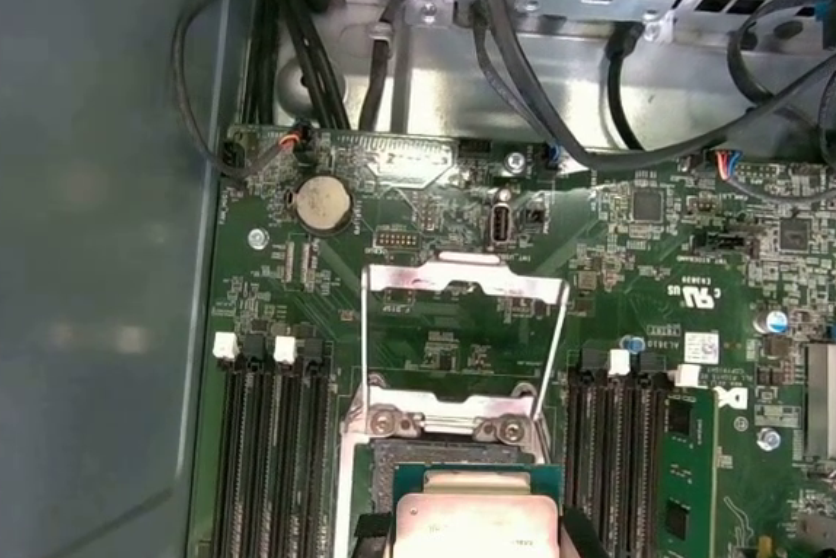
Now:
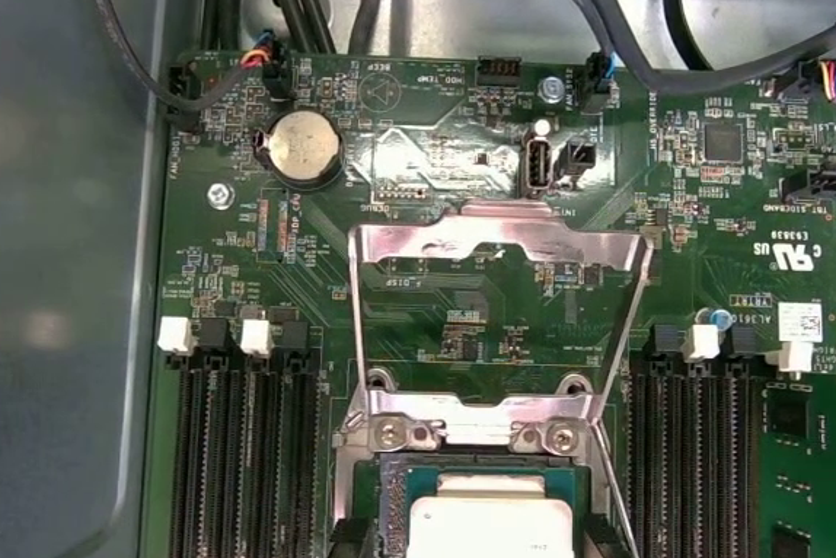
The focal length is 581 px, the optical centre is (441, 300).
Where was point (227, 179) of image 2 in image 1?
[264, 226]
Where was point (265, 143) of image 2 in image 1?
[294, 200]
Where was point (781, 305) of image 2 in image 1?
[687, 334]
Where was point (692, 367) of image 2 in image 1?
[610, 381]
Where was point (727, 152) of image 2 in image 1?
[650, 213]
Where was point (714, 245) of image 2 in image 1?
[637, 286]
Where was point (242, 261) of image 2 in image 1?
[273, 289]
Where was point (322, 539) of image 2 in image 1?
[328, 502]
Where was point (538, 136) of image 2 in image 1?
[501, 202]
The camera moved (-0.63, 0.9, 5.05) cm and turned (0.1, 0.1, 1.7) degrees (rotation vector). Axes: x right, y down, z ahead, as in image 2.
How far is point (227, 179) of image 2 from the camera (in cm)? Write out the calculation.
Match in image 1: (264, 226)
Lens distortion: small
Corrected for the turn = (264, 226) rotated by (-0.1, -0.1, -1.7) degrees = (261, 232)
Shift in y = 232 - 179 = 53 px
Pixels from centre = 232 - 300 = -68 px
Depth = (focal length × move down - pixels from centre × move ahead) / shift = (581 × 0.9 - (-68) × 5.05) / 53 = (522.9 - (-343.4)) / 53 = 866.3 / 53 = 16.3 cm
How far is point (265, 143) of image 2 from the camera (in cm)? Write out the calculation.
Match in image 1: (294, 200)
Lens distortion: small
Corrected for the turn = (294, 200) rotated by (-0.1, -0.1, -1.7) degrees = (290, 205)
Shift in y = 205 - 143 = 62 px
Pixels from centre = 205 - 300 = -95 px
Depth = (focal length × move down - pixels from centre × move ahead) / shift = (581 × 0.9 - (-95) × 5.05) / 62 = (522.9 - (-479.75)) / 62 = 1002.65 / 62 = 16.2 cm
